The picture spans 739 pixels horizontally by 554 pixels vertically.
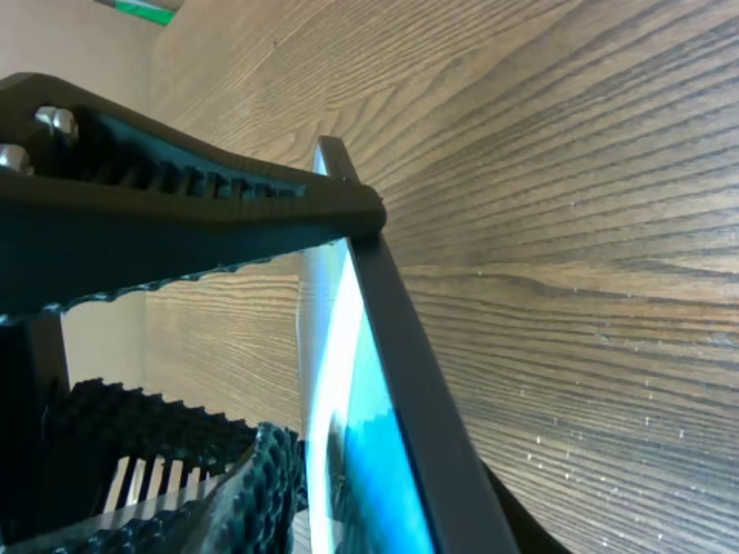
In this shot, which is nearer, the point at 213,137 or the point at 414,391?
the point at 414,391

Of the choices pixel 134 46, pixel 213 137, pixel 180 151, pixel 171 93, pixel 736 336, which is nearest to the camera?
pixel 180 151

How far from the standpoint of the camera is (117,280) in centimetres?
7.3

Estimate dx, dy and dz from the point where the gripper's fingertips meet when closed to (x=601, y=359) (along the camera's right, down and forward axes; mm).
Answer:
(99, 1, 118)

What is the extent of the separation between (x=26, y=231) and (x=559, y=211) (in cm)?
21.3

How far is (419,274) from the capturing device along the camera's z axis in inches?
11.90

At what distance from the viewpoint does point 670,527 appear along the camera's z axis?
19.2cm

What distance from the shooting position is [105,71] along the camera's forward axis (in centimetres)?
77.3

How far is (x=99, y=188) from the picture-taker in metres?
0.069

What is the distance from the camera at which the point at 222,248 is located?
7.8 centimetres

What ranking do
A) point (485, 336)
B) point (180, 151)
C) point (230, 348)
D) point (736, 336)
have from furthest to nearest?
point (230, 348)
point (485, 336)
point (736, 336)
point (180, 151)

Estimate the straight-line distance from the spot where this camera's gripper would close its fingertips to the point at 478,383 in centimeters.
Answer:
18.2

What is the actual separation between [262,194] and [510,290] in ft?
0.604

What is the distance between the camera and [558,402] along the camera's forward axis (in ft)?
0.753

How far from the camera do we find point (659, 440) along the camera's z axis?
19.5 centimetres

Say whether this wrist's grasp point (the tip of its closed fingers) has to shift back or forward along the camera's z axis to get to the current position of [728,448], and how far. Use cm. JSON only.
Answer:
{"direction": "forward", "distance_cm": 8.2}

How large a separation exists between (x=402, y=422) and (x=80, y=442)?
11.4cm

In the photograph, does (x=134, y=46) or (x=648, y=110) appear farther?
(x=134, y=46)

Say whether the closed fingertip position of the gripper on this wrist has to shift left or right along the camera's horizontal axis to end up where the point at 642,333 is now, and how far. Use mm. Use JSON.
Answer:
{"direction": "right", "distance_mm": 110}

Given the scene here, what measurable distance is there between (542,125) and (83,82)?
770 mm

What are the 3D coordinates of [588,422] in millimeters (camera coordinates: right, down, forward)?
(96, 64, 217)

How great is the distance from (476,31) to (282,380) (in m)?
0.305

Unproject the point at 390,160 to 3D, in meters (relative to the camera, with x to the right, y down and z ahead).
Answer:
(0.014, -0.075, 0.324)

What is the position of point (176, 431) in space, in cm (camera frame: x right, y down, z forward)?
(-5.5, 4.4, 14.4)

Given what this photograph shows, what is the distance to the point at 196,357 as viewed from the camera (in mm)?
594

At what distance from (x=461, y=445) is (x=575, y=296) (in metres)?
0.181

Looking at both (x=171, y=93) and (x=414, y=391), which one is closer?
(x=414, y=391)
